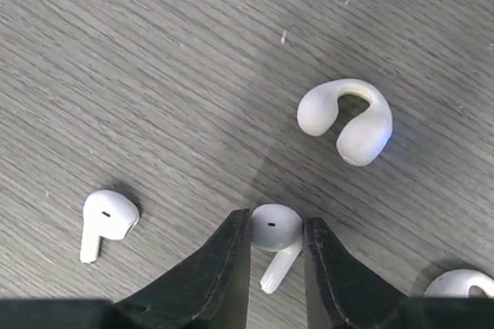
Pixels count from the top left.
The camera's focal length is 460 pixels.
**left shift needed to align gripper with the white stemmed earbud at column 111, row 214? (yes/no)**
Yes.

